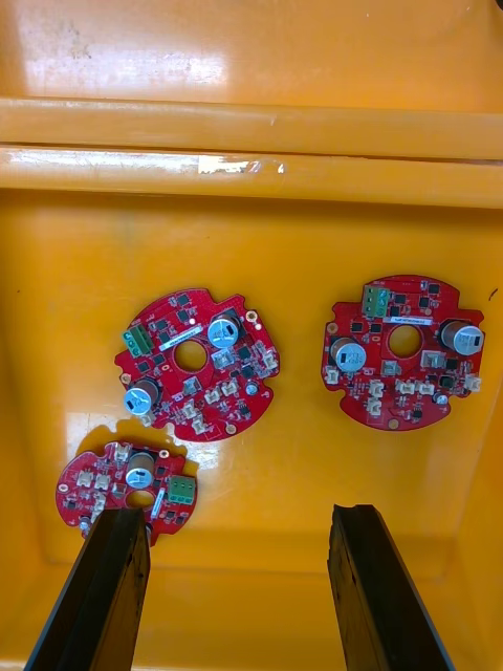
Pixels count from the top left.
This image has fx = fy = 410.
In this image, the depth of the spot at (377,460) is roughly 27 cm.
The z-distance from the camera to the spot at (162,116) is 14 cm.
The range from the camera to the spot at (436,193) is 15 cm.
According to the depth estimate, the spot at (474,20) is 19 cm from the camera.
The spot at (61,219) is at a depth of 22 cm.
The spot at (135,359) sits 24 cm from the camera.
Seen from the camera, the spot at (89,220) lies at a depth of 22 cm.
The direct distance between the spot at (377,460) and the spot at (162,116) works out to 23 cm.
